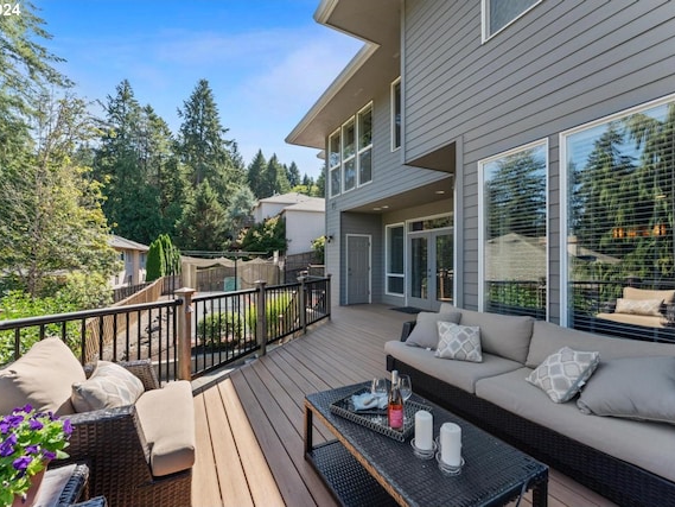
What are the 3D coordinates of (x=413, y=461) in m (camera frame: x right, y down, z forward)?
(0.37, 1.00, 1.50)

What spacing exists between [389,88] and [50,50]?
36.6 ft

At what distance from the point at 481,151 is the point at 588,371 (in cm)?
264

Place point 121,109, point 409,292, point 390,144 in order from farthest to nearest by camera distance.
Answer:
1. point 121,109
2. point 409,292
3. point 390,144

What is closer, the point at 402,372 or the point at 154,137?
the point at 402,372

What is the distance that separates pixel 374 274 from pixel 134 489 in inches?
311

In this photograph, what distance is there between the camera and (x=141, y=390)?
2.32 metres

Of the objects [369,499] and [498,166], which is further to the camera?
[498,166]

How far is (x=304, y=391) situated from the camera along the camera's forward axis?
11.0 feet

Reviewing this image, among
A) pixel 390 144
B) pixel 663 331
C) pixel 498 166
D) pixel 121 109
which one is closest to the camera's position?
pixel 663 331

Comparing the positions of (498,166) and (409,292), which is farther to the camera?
(409,292)

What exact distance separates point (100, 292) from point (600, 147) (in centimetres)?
966

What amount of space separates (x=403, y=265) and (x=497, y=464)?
713 cm

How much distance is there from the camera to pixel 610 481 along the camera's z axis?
1723mm

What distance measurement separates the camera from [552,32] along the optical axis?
2.99m

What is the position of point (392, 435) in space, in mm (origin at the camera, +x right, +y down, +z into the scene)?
(298, 979, 1691)

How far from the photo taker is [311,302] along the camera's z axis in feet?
20.7

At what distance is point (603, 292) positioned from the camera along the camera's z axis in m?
2.68

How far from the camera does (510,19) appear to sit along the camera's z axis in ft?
11.2

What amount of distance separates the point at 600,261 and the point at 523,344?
0.98m

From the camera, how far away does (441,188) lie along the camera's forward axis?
6.22m

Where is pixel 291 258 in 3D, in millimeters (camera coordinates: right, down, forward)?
(-2173, 225, 15087)

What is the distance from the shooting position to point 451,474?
1.40 meters
